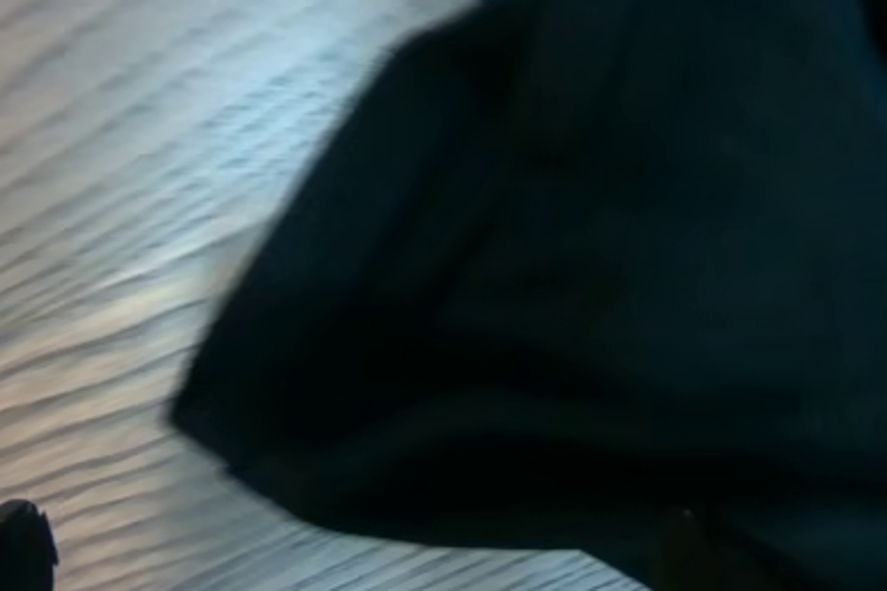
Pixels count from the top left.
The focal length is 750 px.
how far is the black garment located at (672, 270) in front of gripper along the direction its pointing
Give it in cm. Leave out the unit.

7.8

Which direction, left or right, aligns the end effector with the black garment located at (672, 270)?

right

